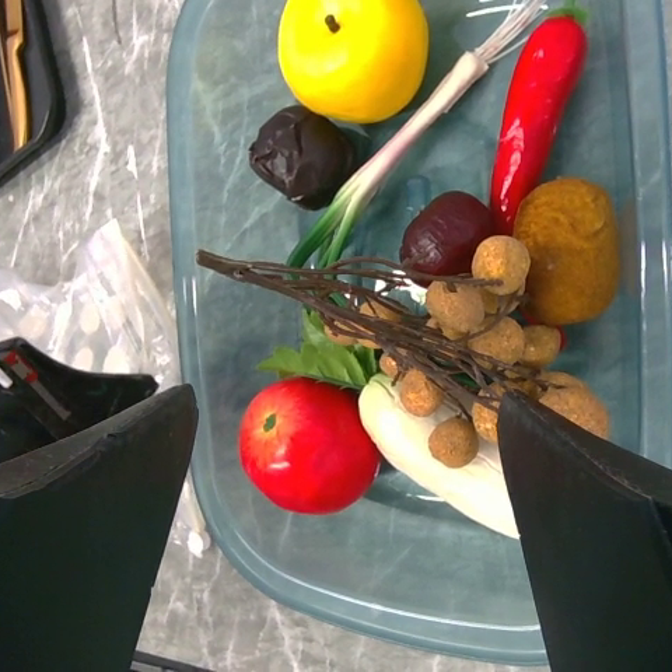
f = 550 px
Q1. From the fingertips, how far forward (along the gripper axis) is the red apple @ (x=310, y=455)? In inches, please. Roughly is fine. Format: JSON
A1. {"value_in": 2}

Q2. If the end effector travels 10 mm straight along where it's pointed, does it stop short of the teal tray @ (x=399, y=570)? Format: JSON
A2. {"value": true}

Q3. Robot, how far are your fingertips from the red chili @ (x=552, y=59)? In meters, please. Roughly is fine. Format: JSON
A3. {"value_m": 0.20}

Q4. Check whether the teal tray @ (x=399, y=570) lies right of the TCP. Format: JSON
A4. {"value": true}

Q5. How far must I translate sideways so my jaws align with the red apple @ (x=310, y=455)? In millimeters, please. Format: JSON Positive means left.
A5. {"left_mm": 22}

